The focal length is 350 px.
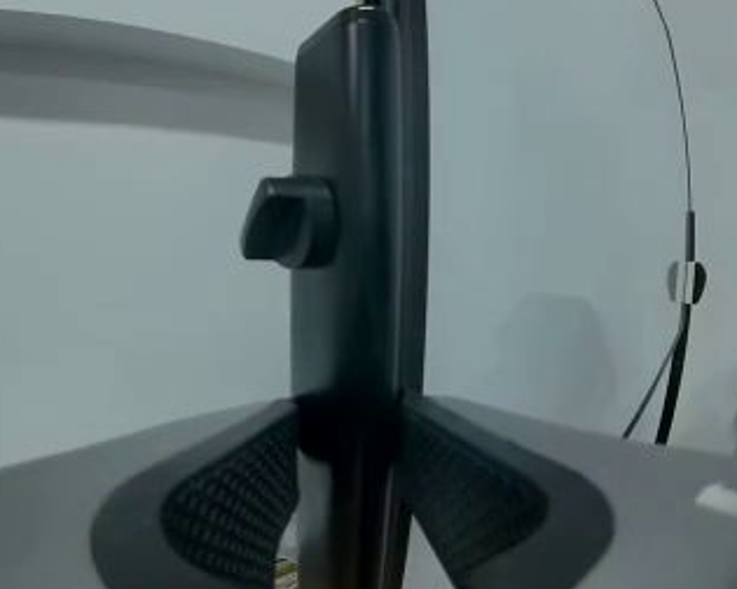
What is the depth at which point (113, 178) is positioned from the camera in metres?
0.626

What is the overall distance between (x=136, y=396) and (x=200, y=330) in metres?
0.220

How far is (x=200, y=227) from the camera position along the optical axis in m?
0.794

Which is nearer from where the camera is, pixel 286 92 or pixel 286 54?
pixel 286 54

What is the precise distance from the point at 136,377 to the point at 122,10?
80.0cm

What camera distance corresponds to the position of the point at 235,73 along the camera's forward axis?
30.32 inches

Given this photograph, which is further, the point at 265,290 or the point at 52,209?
the point at 265,290

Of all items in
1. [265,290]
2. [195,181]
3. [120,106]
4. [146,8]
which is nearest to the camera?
[146,8]

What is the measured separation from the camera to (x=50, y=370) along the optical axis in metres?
0.589

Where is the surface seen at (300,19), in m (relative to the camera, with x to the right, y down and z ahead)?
(-0.173, -0.698, 0.721)

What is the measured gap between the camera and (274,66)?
759 millimetres

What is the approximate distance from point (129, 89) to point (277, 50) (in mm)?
361

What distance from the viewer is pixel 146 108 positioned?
0.641 metres

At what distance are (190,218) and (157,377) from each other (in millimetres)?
395

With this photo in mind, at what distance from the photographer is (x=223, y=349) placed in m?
0.891

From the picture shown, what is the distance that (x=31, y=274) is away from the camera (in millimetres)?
540

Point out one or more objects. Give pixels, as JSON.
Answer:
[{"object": "locking knob", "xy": [293, 223]}]

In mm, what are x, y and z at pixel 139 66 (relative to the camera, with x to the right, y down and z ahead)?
(-527, -503, 605)
